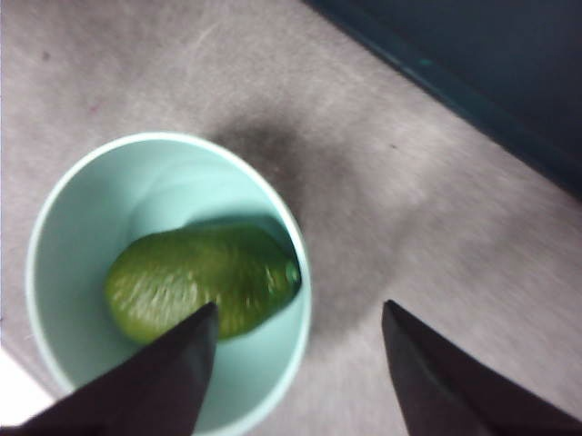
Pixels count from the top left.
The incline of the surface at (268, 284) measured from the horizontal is 44 deg.
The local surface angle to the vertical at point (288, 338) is 24 deg.
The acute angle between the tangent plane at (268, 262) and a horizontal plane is 56 deg.
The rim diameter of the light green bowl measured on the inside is 11 centimetres.
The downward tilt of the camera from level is 75 deg.
